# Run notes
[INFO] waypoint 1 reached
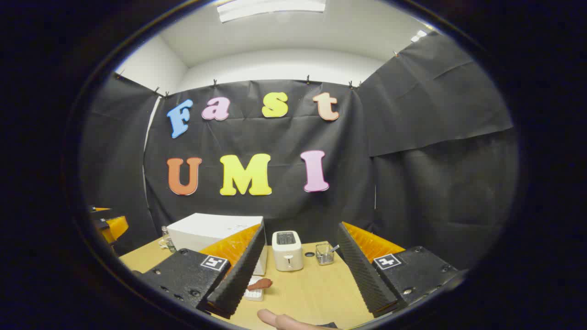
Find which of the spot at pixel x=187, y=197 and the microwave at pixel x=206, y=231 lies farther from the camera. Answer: spot at pixel x=187, y=197
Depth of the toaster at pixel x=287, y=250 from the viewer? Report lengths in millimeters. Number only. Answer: 524
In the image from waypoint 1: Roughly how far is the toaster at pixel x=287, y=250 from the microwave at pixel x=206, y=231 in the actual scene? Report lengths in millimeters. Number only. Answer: 354
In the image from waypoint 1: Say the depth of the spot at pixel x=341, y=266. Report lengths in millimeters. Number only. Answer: 526
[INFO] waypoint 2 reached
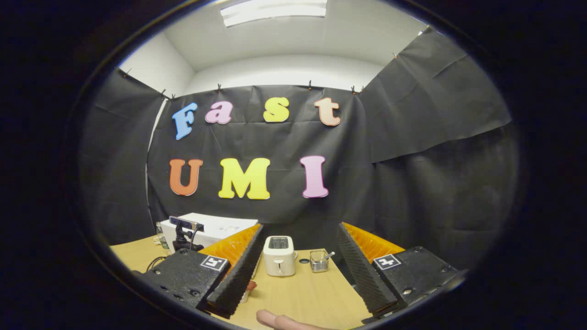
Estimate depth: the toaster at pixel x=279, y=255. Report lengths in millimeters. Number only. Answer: 486
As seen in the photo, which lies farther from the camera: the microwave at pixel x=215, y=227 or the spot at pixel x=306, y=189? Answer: spot at pixel x=306, y=189
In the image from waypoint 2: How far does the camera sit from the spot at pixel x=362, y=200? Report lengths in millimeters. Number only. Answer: 917
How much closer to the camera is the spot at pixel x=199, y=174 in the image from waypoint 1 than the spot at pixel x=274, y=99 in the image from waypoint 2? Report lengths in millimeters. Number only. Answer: 211
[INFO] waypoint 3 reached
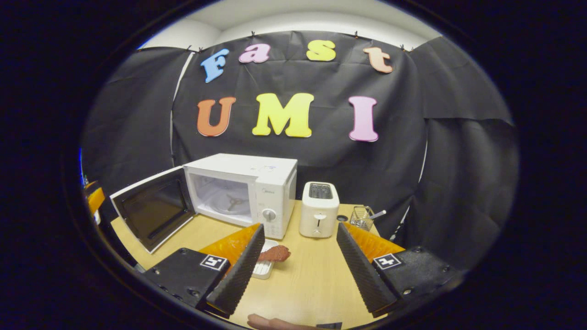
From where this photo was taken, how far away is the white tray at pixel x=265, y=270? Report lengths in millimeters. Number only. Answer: 291
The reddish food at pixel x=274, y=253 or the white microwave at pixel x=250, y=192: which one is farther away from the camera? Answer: white microwave
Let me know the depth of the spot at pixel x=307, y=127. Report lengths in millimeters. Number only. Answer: 809
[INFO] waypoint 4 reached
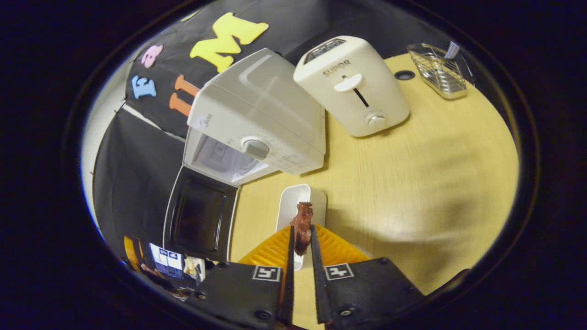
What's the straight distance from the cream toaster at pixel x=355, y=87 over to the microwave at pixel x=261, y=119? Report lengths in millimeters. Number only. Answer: 127
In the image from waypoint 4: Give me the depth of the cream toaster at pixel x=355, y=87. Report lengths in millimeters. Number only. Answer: 134
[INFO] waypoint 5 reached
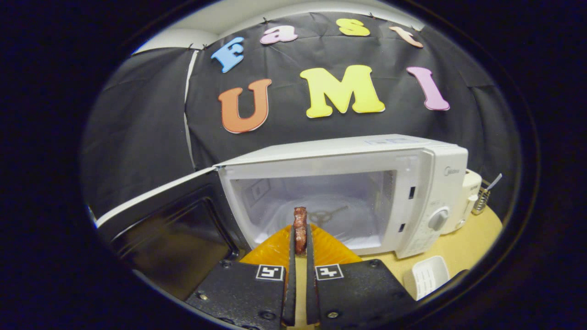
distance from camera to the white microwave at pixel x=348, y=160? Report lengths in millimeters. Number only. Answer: 191
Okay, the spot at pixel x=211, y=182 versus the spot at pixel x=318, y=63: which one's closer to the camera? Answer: spot at pixel x=211, y=182
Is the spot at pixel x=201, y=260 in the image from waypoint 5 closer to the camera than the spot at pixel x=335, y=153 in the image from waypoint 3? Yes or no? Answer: Yes.
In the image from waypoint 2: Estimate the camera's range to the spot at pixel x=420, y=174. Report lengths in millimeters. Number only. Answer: 544
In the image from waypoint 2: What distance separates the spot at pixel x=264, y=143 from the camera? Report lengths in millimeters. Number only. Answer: 1012
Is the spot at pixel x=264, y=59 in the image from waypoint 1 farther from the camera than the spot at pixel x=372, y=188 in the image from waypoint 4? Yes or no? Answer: Yes.
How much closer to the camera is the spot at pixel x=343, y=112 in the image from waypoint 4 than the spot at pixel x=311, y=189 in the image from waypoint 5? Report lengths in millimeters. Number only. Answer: 324
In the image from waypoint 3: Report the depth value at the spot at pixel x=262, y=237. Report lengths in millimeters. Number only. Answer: 128
